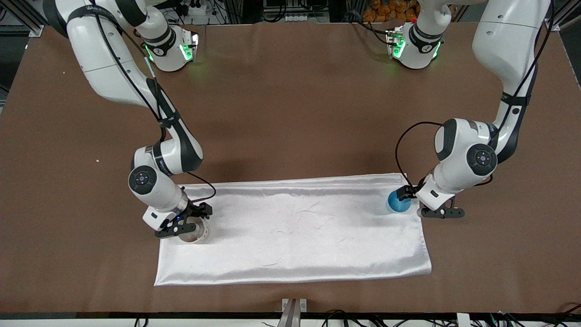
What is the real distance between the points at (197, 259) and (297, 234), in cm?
34.6
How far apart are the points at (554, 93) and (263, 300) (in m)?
1.384
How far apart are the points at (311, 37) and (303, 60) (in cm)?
12.1
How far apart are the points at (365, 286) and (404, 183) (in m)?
0.380
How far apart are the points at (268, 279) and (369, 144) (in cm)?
60.8
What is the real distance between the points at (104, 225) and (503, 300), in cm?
135.3
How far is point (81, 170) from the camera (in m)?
1.130
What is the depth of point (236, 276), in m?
0.976
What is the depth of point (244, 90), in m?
1.240
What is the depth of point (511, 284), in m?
0.960
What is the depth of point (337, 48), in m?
1.290
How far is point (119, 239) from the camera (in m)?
1.042
